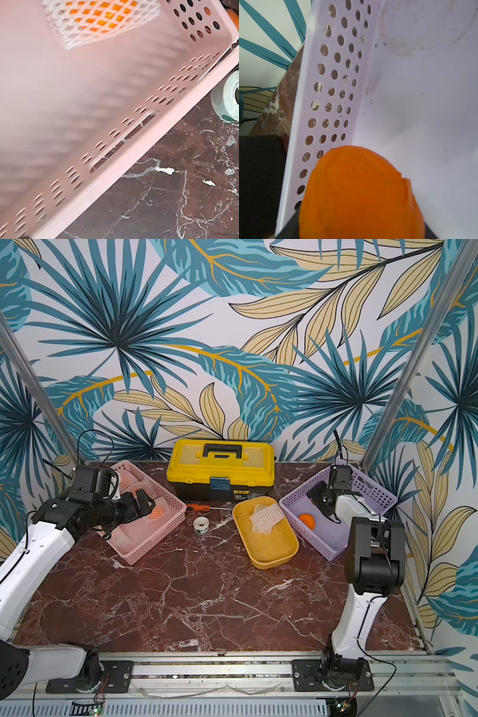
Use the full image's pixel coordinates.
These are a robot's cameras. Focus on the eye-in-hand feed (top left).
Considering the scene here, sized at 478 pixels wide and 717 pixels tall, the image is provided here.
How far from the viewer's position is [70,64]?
30.4 cm

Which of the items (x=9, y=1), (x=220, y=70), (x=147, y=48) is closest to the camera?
(x=220, y=70)

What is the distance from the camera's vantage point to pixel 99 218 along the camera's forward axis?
1.037 feet

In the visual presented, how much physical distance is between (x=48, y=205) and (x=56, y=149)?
2.51 inches

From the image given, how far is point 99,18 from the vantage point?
0.26m

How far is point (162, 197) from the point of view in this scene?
329 mm

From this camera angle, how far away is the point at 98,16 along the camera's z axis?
0.854ft

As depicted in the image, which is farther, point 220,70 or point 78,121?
point 78,121

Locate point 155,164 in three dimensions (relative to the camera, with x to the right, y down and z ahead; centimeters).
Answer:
(3.9, 4.2, 32.7)

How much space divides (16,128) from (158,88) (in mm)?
128

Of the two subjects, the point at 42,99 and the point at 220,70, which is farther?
the point at 42,99

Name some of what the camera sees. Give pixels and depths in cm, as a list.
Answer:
- pink basket [81, 170]: 26.6 cm

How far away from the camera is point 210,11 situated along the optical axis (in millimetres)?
256

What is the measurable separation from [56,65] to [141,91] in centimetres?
8.2

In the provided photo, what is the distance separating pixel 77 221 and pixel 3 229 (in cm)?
6.4

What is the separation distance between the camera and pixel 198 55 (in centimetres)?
30.5

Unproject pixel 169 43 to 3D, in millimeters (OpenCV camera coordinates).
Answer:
(54, -76, 322)

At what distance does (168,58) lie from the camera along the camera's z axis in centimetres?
32.2
